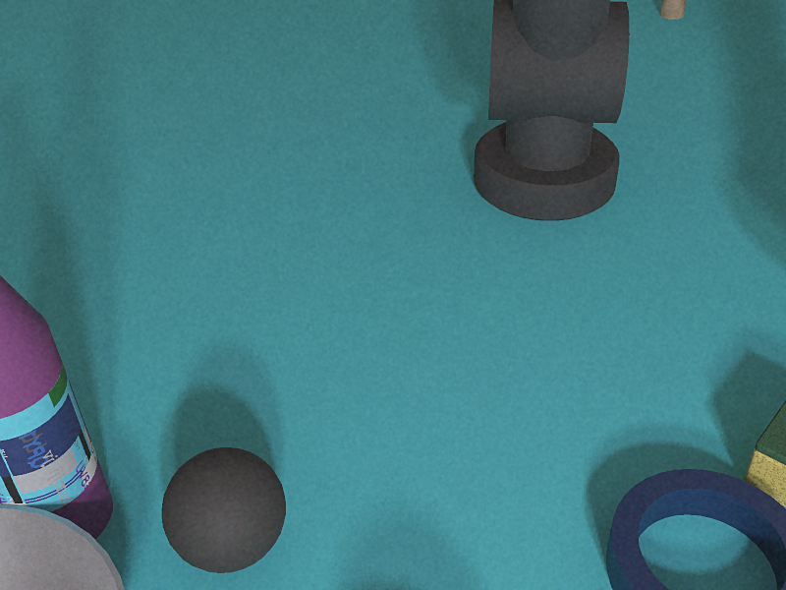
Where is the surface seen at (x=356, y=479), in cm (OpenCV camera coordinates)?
(-2.2, 11.2, 54.0)

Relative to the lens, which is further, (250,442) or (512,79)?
(512,79)

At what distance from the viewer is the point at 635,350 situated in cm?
62.0

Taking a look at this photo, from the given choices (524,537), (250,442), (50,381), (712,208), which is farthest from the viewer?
(712,208)

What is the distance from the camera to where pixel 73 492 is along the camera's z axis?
48.2 centimetres

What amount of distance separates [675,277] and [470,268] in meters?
0.16

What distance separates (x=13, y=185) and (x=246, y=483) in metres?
0.49

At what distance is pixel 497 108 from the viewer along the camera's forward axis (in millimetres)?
700

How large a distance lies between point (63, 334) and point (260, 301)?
14.5 centimetres

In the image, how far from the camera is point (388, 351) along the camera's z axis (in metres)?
0.63

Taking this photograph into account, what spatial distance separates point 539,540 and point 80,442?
260 mm

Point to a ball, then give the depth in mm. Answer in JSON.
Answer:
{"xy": [223, 509], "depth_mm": 453}

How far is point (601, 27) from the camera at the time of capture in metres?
0.66

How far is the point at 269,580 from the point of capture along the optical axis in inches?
19.20

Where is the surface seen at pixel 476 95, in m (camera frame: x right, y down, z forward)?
(0.086, -0.207, 0.921)

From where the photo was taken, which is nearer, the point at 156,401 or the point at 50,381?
the point at 50,381

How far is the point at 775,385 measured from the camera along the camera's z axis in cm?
59.0

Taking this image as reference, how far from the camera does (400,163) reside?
82.1 centimetres
